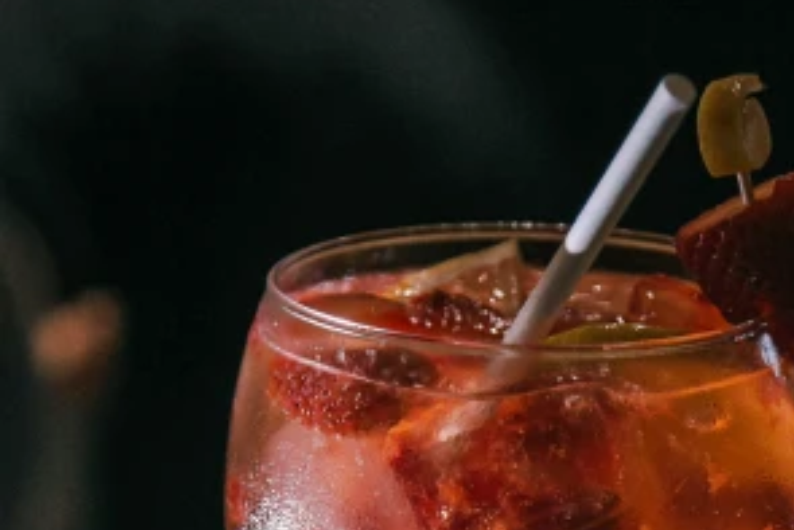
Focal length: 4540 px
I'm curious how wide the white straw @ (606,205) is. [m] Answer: Approx. 0.007 metres.
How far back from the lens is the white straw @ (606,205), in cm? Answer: Approx. 82.9 centimetres.
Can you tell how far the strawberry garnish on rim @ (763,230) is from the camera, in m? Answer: Approx. 0.853 metres.
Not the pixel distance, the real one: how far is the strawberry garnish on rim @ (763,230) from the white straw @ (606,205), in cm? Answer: Approx. 3.7 centimetres.
